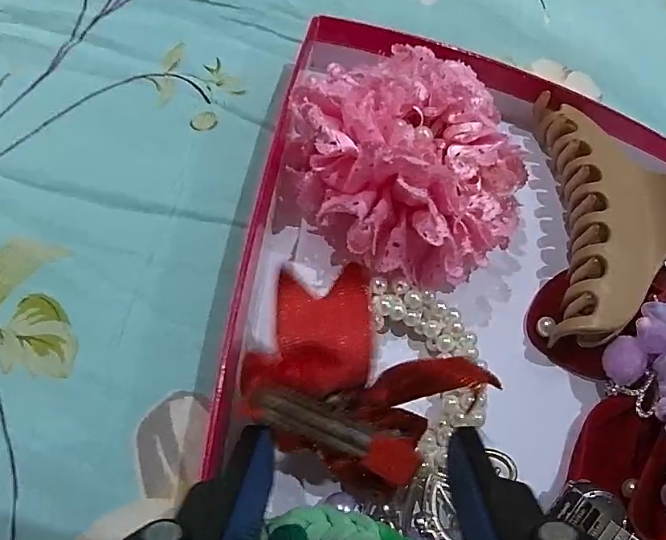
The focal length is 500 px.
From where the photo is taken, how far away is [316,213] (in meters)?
0.160

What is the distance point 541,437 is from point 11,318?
0.183 meters

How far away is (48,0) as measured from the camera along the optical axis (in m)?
0.190

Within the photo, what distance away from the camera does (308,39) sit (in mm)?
181

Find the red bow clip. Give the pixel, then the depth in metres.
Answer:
(334,379), 0.125 metres

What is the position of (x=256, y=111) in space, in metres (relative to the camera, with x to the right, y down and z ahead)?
(-0.031, -0.064, 0.191)

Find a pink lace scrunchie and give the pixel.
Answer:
[406, 180]

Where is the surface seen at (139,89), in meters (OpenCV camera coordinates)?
(-0.080, -0.075, 0.184)

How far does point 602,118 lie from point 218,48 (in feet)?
0.602

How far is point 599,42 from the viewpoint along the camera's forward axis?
248 millimetres

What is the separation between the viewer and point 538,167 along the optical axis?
0.212 m

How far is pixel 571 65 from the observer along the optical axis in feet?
0.786

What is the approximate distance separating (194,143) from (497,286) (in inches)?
4.97

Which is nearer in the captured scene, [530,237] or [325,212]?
[325,212]

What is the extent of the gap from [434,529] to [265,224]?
0.103 m

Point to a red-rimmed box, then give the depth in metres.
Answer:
[254, 234], 0.136 metres

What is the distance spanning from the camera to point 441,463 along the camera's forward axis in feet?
0.438

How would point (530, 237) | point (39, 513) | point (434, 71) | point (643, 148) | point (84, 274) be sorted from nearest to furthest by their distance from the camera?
point (39, 513), point (84, 274), point (434, 71), point (530, 237), point (643, 148)

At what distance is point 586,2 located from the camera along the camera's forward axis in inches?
9.99

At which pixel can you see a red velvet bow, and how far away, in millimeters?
(632,452), 147 millimeters

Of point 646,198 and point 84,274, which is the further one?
point 646,198
